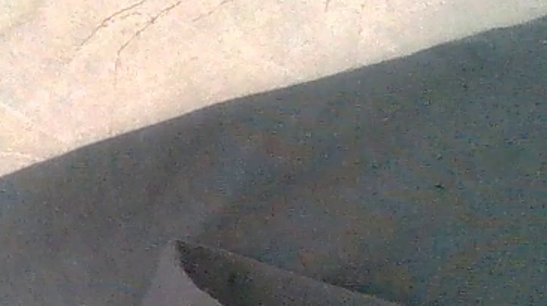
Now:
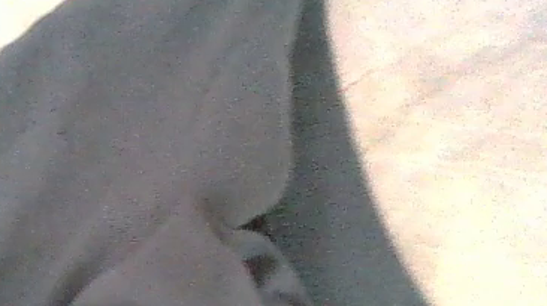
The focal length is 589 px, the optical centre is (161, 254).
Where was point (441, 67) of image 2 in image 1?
out of view
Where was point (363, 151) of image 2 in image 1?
out of view
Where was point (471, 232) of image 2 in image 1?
out of view
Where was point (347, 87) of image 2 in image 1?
out of view
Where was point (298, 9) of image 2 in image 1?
out of view
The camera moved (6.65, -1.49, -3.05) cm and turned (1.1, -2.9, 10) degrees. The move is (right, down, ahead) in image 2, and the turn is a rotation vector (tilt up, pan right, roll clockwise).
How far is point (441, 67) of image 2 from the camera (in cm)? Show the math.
Match in image 1: out of view, so can't triangulate
Depth by eye ≈ 13.3 cm
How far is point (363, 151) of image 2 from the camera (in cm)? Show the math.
Match in image 1: out of view, so can't triangulate
Depth by eye ≈ 14.0 cm
